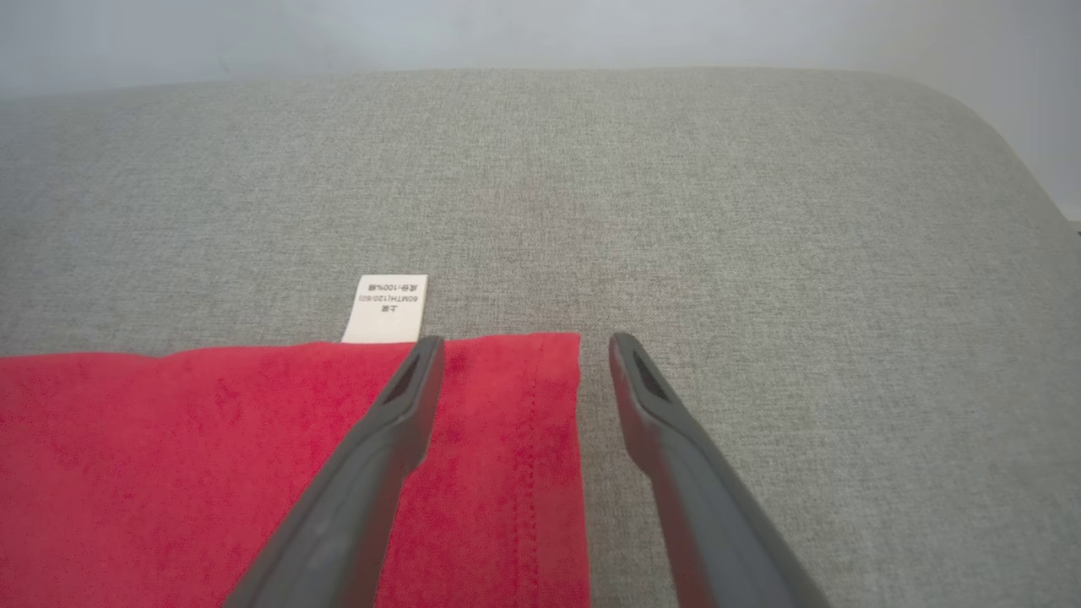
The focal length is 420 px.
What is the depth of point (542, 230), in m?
0.17
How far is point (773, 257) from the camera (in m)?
0.17
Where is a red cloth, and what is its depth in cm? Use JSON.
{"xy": [166, 450], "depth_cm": 13.0}
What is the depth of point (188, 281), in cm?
15.8
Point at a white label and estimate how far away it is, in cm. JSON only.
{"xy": [388, 302], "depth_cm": 15.3}
